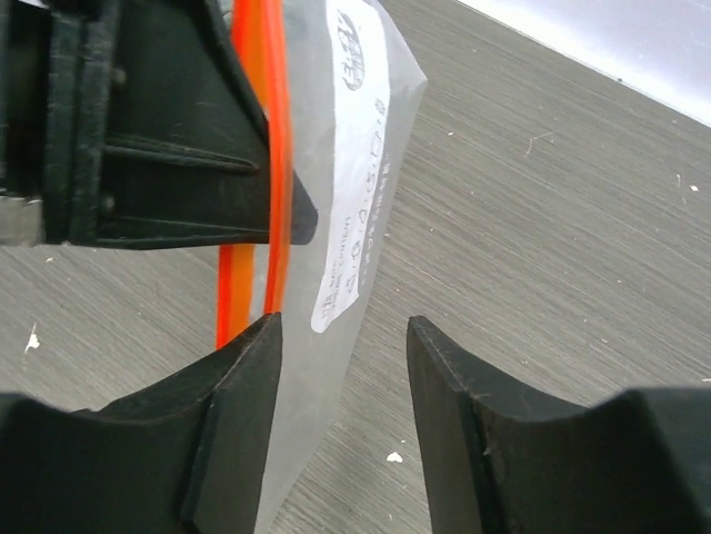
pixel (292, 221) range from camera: 5.9 in.
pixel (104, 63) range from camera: 3.6 in.
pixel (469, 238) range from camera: 15.6 in.
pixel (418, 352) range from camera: 5.1 in.
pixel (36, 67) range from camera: 3.6 in.
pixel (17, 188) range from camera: 3.7 in.
